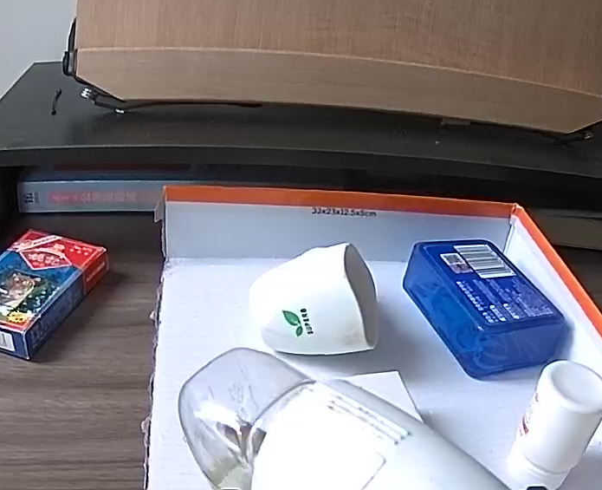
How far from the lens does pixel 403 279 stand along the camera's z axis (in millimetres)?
391

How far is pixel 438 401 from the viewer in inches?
12.32

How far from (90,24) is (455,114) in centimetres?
25.8

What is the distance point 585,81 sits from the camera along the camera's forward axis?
457 millimetres

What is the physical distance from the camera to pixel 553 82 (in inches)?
17.91

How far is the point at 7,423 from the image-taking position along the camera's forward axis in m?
0.279

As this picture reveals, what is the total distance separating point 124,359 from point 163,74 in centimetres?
18.9

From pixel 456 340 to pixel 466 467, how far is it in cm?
22.9

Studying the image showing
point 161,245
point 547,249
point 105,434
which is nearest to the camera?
point 105,434

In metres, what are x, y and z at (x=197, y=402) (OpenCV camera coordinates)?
(-0.025, 0.037, 0.152)

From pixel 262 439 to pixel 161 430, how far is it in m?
0.165

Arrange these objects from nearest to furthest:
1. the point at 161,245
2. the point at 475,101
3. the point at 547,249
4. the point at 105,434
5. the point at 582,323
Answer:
the point at 105,434, the point at 582,323, the point at 547,249, the point at 161,245, the point at 475,101

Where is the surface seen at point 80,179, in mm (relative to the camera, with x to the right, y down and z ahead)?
(-153, -49, 431)

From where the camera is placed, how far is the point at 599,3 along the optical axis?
0.439 metres

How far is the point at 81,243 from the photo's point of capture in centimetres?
38.1

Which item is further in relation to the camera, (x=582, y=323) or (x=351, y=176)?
(x=351, y=176)

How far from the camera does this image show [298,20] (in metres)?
0.422

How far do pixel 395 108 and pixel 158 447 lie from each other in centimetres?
27.4

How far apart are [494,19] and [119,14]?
10.22 inches

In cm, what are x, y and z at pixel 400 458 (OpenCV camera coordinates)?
(1.8, 4.0, 11.5)

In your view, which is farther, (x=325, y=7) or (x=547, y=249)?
(x=325, y=7)

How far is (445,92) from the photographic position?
43.5cm

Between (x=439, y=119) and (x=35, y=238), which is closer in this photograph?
(x=35, y=238)
